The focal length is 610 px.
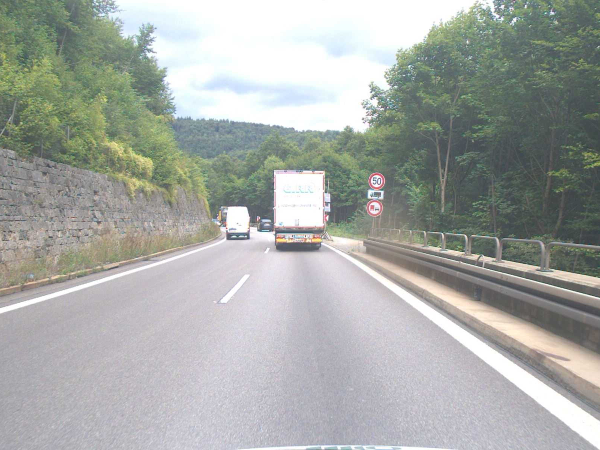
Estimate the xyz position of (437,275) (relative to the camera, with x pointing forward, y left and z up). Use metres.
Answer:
(14.32, -3.28, -1.15)

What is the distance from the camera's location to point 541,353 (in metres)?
6.43

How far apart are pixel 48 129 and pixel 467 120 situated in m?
22.2

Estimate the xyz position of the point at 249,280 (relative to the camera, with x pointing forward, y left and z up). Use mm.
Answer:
(16020, 1332, -1391)

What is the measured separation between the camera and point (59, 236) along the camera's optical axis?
18.3 metres

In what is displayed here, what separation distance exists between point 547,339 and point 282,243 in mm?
25439

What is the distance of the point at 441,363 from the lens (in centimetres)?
661

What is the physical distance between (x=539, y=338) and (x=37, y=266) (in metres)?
12.5

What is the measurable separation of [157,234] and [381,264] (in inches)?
627

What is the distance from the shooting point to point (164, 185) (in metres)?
37.0

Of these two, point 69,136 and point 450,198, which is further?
point 450,198

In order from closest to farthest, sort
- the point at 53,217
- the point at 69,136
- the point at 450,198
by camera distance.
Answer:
the point at 53,217, the point at 69,136, the point at 450,198

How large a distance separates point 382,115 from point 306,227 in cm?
646

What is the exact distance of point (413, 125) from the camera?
100 feet

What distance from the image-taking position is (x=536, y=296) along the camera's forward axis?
26.4ft

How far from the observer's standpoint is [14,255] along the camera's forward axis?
15.2m

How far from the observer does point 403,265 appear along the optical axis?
62.3 ft

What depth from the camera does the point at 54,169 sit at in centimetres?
1930

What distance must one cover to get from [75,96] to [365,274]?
14202 mm

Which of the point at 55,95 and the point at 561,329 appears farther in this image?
the point at 55,95

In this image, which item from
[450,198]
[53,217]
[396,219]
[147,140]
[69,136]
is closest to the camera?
[53,217]

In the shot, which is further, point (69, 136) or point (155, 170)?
point (155, 170)

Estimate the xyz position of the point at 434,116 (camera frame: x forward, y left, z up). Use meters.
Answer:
(29.53, -6.60, 5.09)
